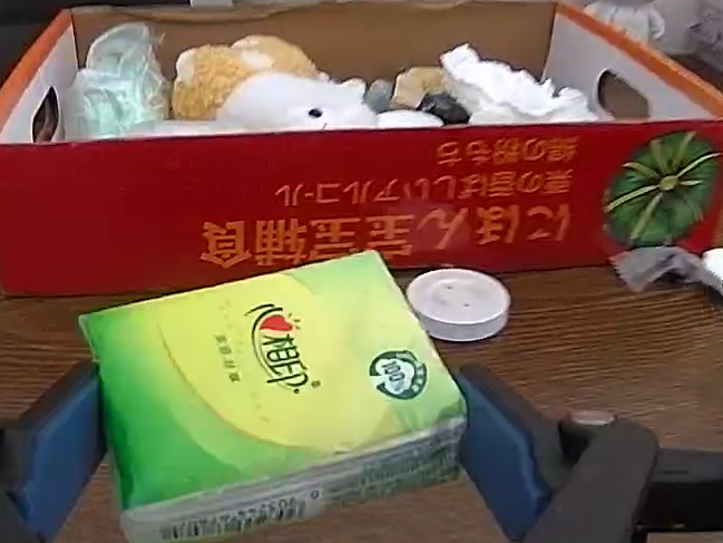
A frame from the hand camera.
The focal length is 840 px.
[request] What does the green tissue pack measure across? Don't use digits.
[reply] six centimetres
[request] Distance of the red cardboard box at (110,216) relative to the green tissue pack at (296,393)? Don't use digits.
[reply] nineteen centimetres
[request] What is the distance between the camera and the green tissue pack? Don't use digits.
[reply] fourteen centimetres
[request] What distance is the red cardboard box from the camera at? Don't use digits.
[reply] thirty-two centimetres
